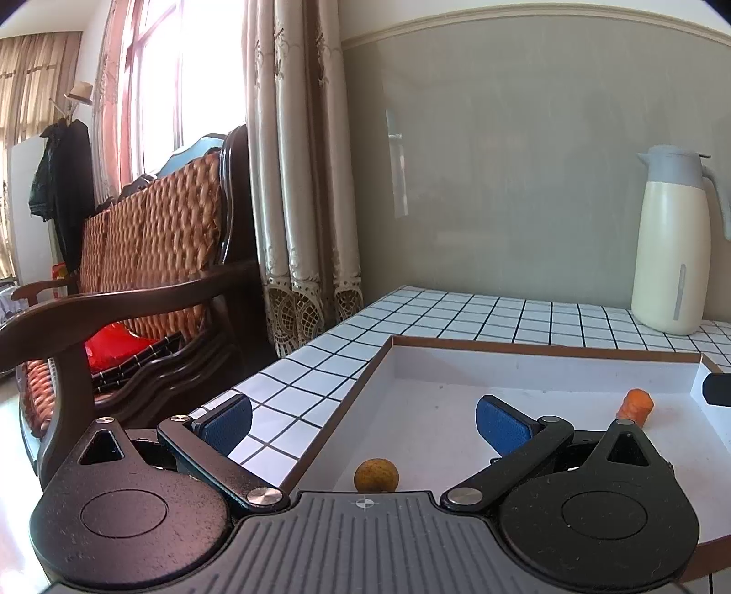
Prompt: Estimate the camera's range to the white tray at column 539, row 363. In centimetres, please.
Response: That's 27.7 cm.

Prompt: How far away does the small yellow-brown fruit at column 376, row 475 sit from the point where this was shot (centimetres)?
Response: About 18.0 cm.

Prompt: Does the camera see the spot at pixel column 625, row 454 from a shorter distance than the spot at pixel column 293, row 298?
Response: yes

